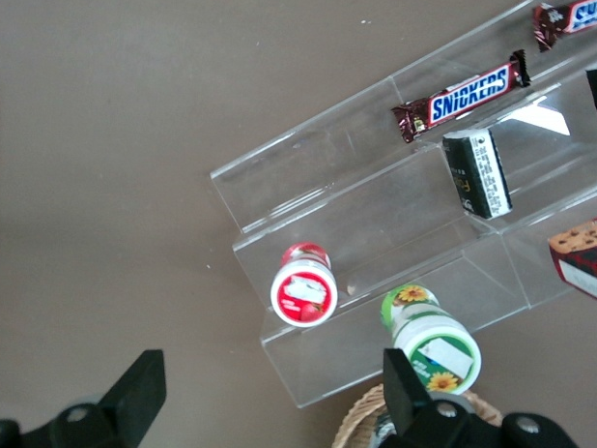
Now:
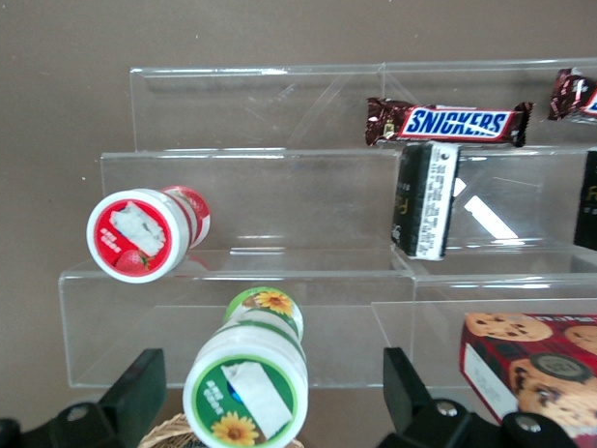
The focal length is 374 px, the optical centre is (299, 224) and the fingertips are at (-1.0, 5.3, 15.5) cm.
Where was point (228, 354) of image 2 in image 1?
[418, 341]
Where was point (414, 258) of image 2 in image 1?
[491, 218]
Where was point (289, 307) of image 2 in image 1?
[423, 292]
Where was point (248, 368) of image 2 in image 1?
[434, 343]
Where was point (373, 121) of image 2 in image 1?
[403, 124]
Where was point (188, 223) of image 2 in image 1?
[328, 269]
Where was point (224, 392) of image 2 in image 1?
[426, 363]
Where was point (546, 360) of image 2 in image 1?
out of view
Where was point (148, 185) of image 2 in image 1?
[273, 254]
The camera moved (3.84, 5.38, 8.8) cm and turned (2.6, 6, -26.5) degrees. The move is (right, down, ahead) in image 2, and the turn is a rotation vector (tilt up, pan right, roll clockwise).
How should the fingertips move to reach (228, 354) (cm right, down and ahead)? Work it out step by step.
Match in image 1: (418, 341)
Lens distortion: small
With the camera's turn undone = (418, 341) rotated by (-2.6, -6, 26.5) degrees = (311, 389)
Shift in x = 311 - 228 = 83 px
Pixels from centre = 311 - 299 = 12 px
Depth = (focal length * move right - pixels from centre * move ahead) / shift = (374 * 3.84 - 12 * 8.8) / 83 = (1436.16 - 105.6) / 83 = 1330.56 / 83 = 16.0 cm
Right of the camera = (x - centre x) * depth / focal length = (228 - 299) * 16.0 / 374 = -3.0 cm
Down from the camera = (y - centre y) * depth / focal length = (354 - 224) * 16.0 / 374 = 5.6 cm
From the fingertips = (right, down, depth) - fingertips = (-3.0, 5.6, 16.0) - (-1.0, 5.3, 15.5) = (-2.0, 0.3, 0.5) cm
Would the fingertips close on that exact spot? maybe
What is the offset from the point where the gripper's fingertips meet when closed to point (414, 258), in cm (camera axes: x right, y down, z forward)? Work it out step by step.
Match in image 1: (491, 218)
Lens distortion: small
With the camera's turn undone = (491, 218) rotated by (-2.6, -6, 26.5) degrees = (426, 309)
Shift in y = 309 - 258 = 51 px
Pixels from centre = 309 - 224 = 85 px
Depth = (focal length * move down - pixels from centre * move ahead) / shift = (374 * 5.38 - 85 * 8.8) / 51 = (2012.12 - 748) / 51 = 1264.12 / 51 = 24.8 cm
Right of the camera = (x - centre x) * depth / focal length = (414 - 299) * 24.8 / 374 = 7.6 cm
Down from the camera = (y - centre y) * depth / focal length = (258 - 224) * 24.8 / 374 = 2.3 cm
From the fingertips = (right, down, depth) - fingertips = (7.6, 2.3, 24.8) - (-1.0, 5.3, 15.5) = (8.6, -3.0, 9.3) cm
Would the fingertips close on that exact spot? no
